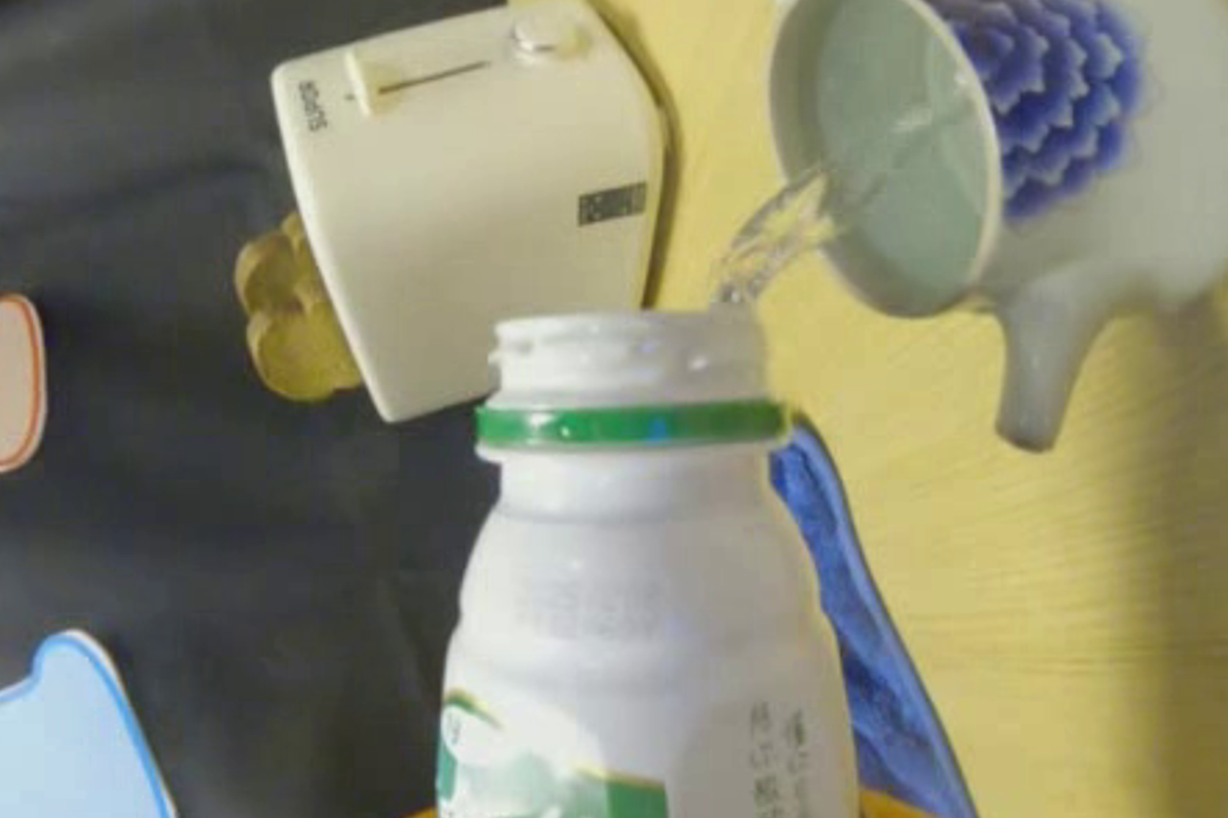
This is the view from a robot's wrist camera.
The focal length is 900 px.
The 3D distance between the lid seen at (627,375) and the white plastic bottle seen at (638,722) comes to 4.3 centimeters.
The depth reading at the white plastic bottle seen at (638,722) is 9.1 centimeters.
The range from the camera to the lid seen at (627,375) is 9.8 centimeters.
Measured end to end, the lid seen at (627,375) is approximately 3.0 centimeters.
